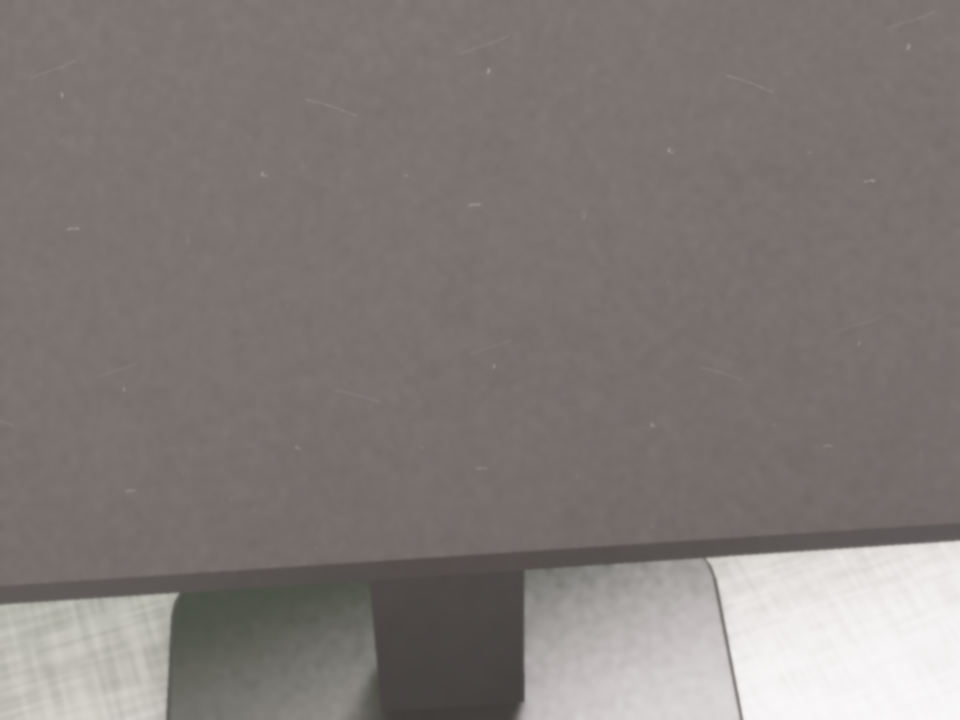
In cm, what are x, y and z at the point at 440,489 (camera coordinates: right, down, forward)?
(-1.3, 4.3, 66.0)

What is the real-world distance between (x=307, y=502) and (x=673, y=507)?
123 millimetres

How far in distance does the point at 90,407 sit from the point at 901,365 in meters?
0.254

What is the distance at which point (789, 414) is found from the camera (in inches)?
25.44

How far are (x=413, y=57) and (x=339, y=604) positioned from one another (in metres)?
0.324

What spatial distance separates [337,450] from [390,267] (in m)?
0.081

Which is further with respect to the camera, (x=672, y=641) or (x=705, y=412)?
(x=672, y=641)

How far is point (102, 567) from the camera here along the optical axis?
2.221ft

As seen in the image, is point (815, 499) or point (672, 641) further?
point (672, 641)

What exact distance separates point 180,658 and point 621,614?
0.572ft

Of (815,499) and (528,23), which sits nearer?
(528,23)

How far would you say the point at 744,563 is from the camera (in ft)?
2.709

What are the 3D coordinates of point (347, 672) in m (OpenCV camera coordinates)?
(-0.051, 0.121, 0.779)

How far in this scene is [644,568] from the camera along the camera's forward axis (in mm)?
812

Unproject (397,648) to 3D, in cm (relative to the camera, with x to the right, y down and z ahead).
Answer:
(-3.0, 10.6, 73.8)

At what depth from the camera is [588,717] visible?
76.3 cm

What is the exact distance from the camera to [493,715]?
764 mm

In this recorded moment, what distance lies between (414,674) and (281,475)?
0.441 ft

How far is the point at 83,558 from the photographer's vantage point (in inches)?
26.50

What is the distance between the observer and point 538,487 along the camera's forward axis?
0.663 metres

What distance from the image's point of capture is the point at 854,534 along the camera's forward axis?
0.693 m

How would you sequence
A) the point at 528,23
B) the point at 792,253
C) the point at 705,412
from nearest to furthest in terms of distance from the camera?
1. the point at 528,23
2. the point at 792,253
3. the point at 705,412

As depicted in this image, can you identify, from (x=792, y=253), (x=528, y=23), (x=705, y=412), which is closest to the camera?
(x=528, y=23)
